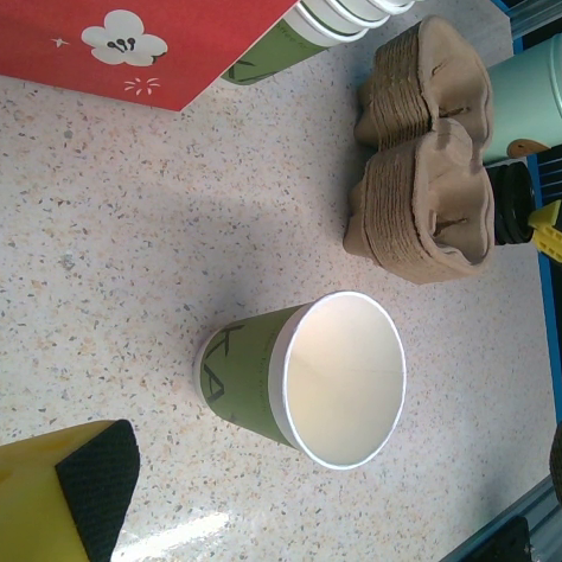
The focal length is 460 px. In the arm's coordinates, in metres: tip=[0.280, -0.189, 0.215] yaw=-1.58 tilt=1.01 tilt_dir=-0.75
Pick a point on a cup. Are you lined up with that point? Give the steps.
Cup: pixel (323, 401)
Going straight down, the gripper lands at: (51, 399)
Offset right in the image ≈ 0.131 m
Offset up in the image ≈ -0.002 m
Image right, in the arm's axes = (cos(yaw), sin(yaw)) = (cos(-1.58), sin(-1.58)) = (-0.009, -1.000)
Image up, in the arm's axes = (-sin(yaw), cos(yaw)) = (1.000, -0.009)
Move = offset right * image right + offset up * image up = 0.131 * (-0.009, -1.000) + (-0.002) * (1.000, -0.009) = (-0.003, -0.131) m
Goal = tip + move = (0.280, -0.189) + (-0.003, -0.131) = (0.277, -0.320) m
Distance to move = sqrt((-0.003)^2 + (-0.131)^2) = 0.131 m
Lined up (within 0.02 m)? 0.131 >= 0.02, so no
